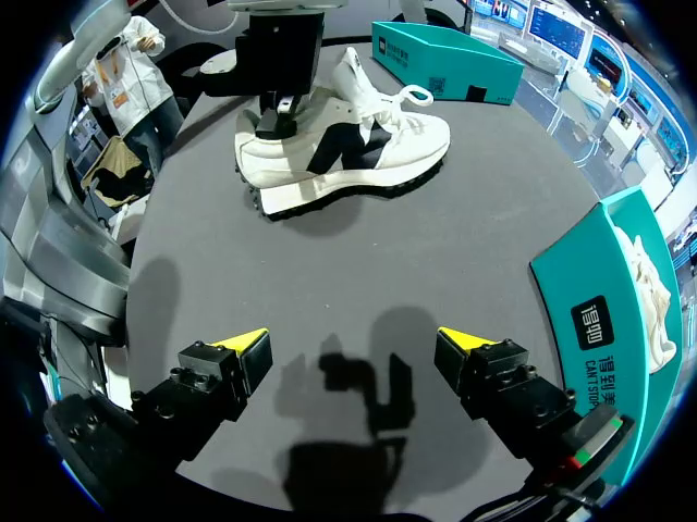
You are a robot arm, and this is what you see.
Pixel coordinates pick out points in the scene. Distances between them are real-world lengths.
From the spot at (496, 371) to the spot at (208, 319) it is 29 cm.
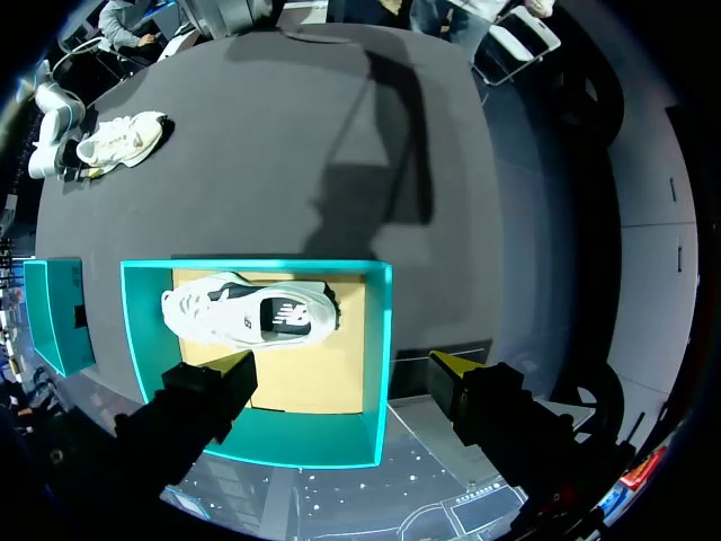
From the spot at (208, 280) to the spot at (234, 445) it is 27 cm.
